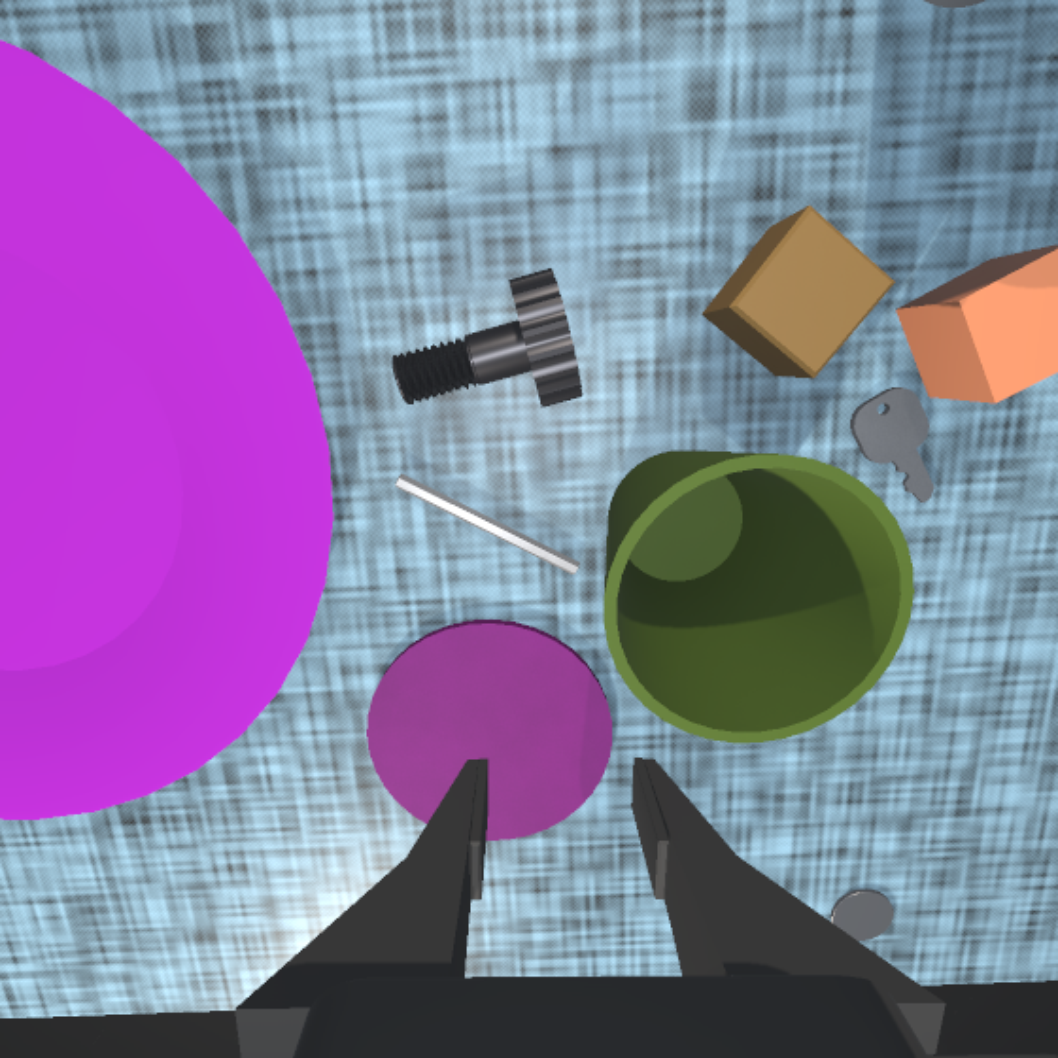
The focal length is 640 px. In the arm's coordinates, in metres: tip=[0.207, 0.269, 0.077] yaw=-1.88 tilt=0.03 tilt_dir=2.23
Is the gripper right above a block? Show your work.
Block: pixel (798, 295)
Where the gripper would land: (546, 579)
Error right in the image ≈ 0.068 m
Error up in the image ≈ 0.094 m
Image right, in the arm's axes = (cos(yaw), sin(yaw)) = (cos(-1.88), sin(-1.88)) = (-0.304, -0.953)
Image up, in the arm's axes = (-sin(yaw), cos(yaw)) = (0.953, -0.304)
Move = error right × image right + error up × image up = 0.068 × (-0.304, -0.953) + 0.094 × (0.953, -0.304) = (0.069, -0.093) m
Target = tip + move = (0.207, 0.269) + (0.069, -0.093) = (0.276, 0.176) m
Distance to move = √(0.069² + (-0.093)²) = 0.116 m
Lined up (within 0.02 m)? 0.116 ≥ 0.02, so no
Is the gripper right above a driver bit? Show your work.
Driver bit: pixel (486, 524)
Where the gripper would land: (546, 579)
Error right in the image ≈ -0.022 m
Error up in the image ≈ 0.021 m
Image right, in the arm's axes = (cos(yaw), sin(yaw)) = (cos(-1.88), sin(-1.88)) = (-0.304, -0.953)
Image up, in the arm's axes = (-sin(yaw), cos(yaw)) = (0.953, -0.304)
Move = error right × image right + error up × image up = -0.022 × (-0.304, -0.953) + 0.021 × (0.953, -0.304) = (0.027, 0.015) m
Target = tip + move = (0.207, 0.269) + (0.027, 0.015) = (0.234, 0.284) m
Distance to move = √(0.027² + 0.015²) = 0.031 m
Lined up (within 0.02 m)? 0.031 ≥ 0.02, so no
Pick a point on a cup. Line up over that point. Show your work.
Cup: pixel (752, 592)
Where the gripper would land: (546, 579)
Error right in the image ≈ 0.065 m
Error up in the image ≈ 0.006 m, ignoring height (the point only appears below the landing spot because of the viewpoint)
Image right, in the arm's axes = (cos(yaw), sin(yaw)) = (cos(-1.88), sin(-1.88)) = (-0.304, -0.953)
Image up, in the arm's axes = (-sin(yaw), cos(yaw)) = (0.953, -0.304)
Move = error right × image right + error up × image up = 0.065 × (-0.304, -0.953) + 0.006 × (0.953, -0.304) = (-0.014, -0.064) m
Target = tip + move = (0.207, 0.269) + (-0.014, -0.064) = (0.193, 0.205) m
Distance to move = √((-0.014)² + (-0.064)²) = 0.066 m
Lined up to begin with (within 0.02 m)? 0.066 ≥ 0.02, so no
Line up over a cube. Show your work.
Cube: pixel (987, 327)
Where the gripper would land: (546, 579)
Error right in the image ≈ 0.123 m
Error up in the image ≈ 0.086 m
Image right, in the arm's axes = (cos(yaw), sin(yaw)) = (cos(-1.88), sin(-1.88)) = (-0.304, -0.953)
Image up, in the arm's axes = (-sin(yaw), cos(yaw)) = (0.953, -0.304)
Move = error right × image right + error up × image up = 0.123 × (-0.304, -0.953) + 0.086 × (0.953, -0.304) = (0.045, -0.143) m
Target = tip + move = (0.207, 0.269) + (0.045, -0.143) = (0.252, 0.126) m
Distance to move = √(0.045² + (-0.143)²) = 0.150 m
Lined up to begin with (within 0.02 m)? 0.150 ≥ 0.02, so no
